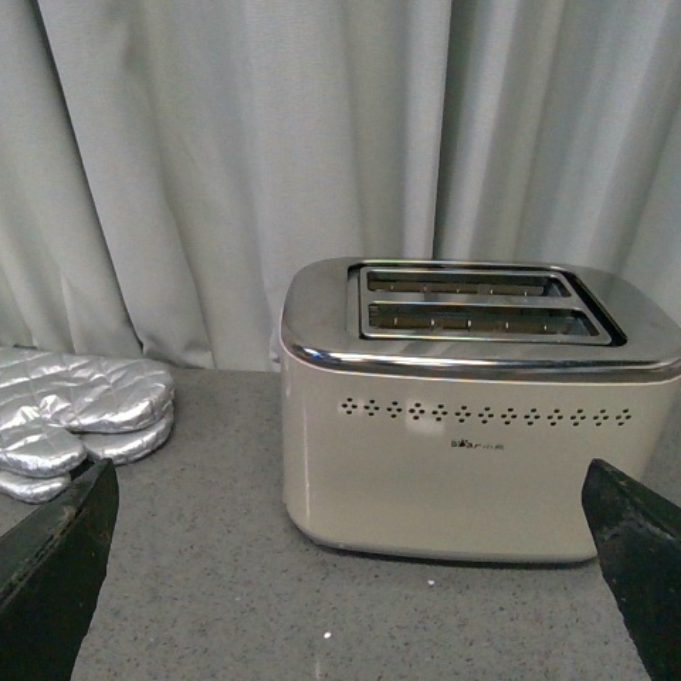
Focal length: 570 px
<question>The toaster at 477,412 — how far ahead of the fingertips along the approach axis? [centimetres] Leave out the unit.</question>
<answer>19.1</answer>
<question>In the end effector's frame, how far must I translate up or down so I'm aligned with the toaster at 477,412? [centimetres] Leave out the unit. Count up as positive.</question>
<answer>-12.8</answer>
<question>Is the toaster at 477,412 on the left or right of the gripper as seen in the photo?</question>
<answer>right</answer>
